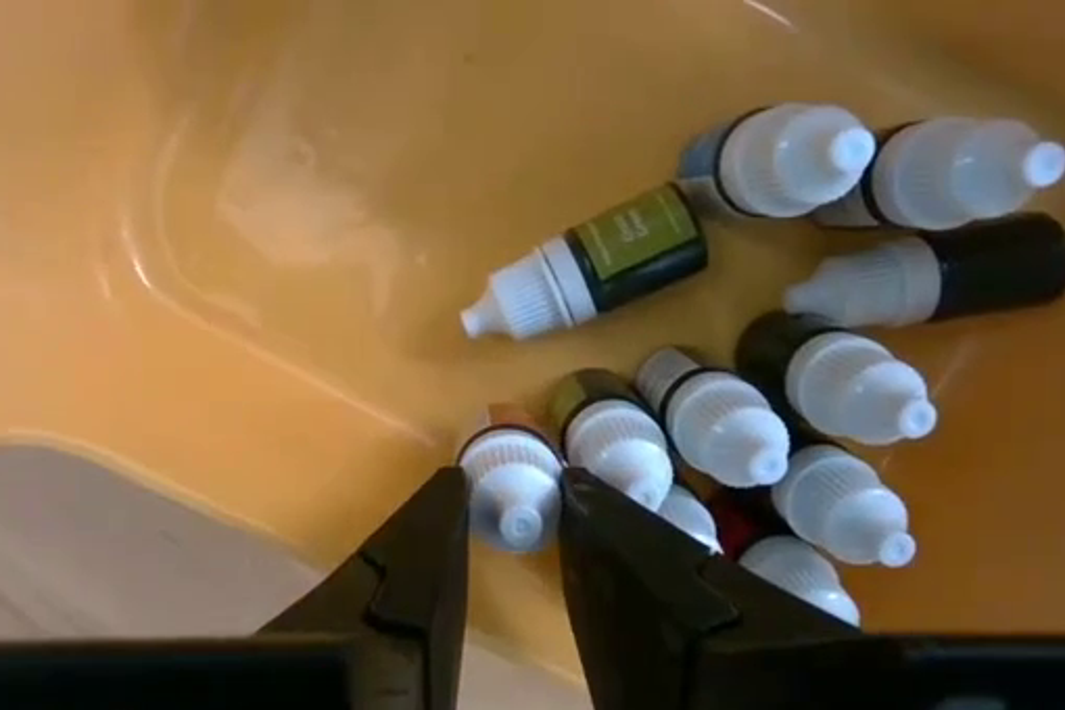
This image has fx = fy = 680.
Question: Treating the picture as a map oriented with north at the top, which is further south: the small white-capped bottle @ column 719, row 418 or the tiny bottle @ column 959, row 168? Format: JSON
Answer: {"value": "the small white-capped bottle"}

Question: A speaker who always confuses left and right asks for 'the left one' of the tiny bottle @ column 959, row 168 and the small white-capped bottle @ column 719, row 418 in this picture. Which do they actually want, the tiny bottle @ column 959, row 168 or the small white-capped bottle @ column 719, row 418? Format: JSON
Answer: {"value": "the tiny bottle"}

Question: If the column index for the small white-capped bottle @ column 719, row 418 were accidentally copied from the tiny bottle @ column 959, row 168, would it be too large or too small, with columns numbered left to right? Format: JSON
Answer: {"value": "too large"}

